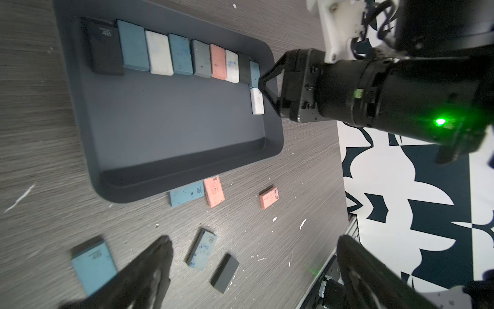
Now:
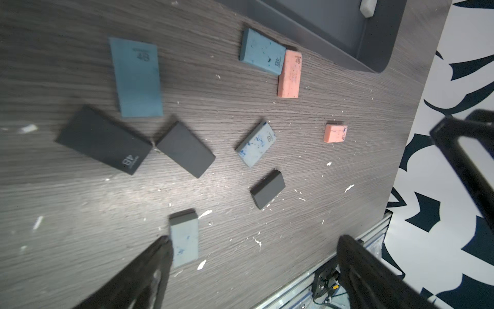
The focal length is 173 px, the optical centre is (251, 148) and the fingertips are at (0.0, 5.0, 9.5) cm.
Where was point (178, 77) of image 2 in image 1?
[126, 245]
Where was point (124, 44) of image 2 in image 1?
[82, 257]
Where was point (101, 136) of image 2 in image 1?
out of view
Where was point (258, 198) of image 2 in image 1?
[218, 285]
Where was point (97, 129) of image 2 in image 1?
out of view
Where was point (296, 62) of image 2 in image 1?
[214, 180]
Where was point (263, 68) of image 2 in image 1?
[189, 200]
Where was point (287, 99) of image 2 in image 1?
[217, 204]
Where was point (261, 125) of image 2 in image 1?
[201, 234]
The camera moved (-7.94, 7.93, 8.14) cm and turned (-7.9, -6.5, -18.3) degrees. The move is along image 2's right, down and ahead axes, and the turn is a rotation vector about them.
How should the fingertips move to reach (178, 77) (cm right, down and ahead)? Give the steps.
In image 1: (126, 245)
Lens distortion: small, but non-square pixels can throw off triangulation
Depth ~ 13.3 cm
Right of the camera ~ -5.6 cm
Down from the camera ~ -5.2 cm
From the fingertips = (right, down, depth) - fingertips = (-5.6, -5.2, 13.3) - (0.0, 5.0, 9.5) = (-5.6, -10.2, 3.8) cm
Is that point where the fingertips would close? no
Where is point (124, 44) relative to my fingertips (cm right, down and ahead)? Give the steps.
In image 1: (82, 257)
Lens distortion: small, but non-square pixels can throw off triangulation
Depth ~ 10.5 cm
Right of the camera ~ -7.8 cm
Down from the camera ~ -6.0 cm
From the fingertips = (right, down, depth) - fingertips = (-7.8, -6.0, 10.5) - (0.0, 5.0, 9.5) = (-7.8, -11.0, 1.0) cm
Is that point where the fingertips would close? no
